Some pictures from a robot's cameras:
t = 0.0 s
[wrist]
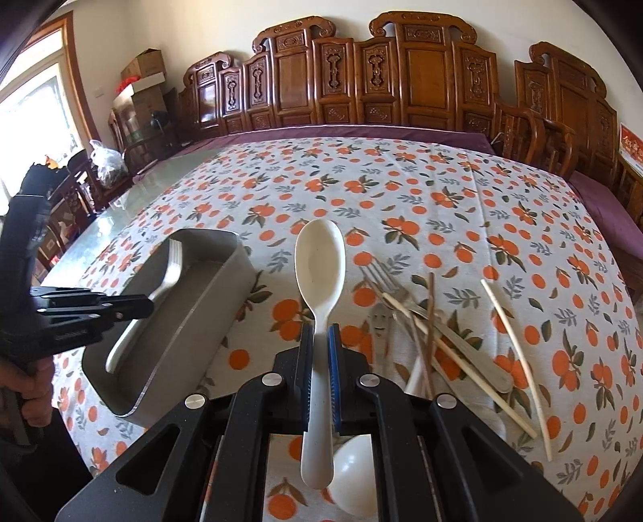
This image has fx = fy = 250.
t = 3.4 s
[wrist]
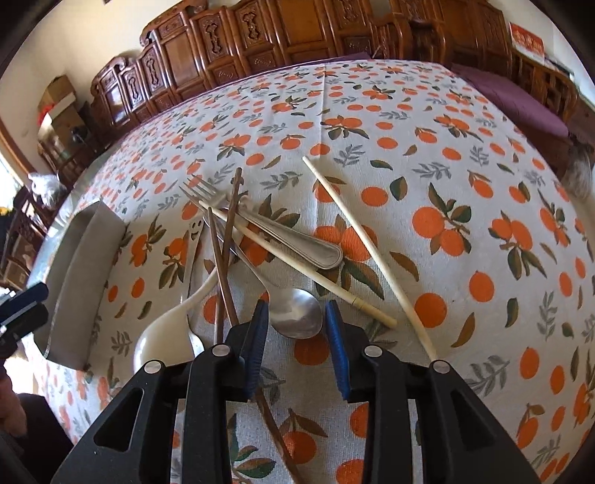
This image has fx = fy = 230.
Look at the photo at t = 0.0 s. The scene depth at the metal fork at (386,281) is 23.8 centimetres.
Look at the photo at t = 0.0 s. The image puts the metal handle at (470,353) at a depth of 16.8 centimetres.
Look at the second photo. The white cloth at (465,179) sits 15.3 centimetres from the camera.
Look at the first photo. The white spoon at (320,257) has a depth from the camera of 16.0 centimetres.
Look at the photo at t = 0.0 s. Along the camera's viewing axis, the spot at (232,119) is 133.7 centimetres out.
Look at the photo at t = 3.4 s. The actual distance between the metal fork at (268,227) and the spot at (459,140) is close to 22.2 centimetres.
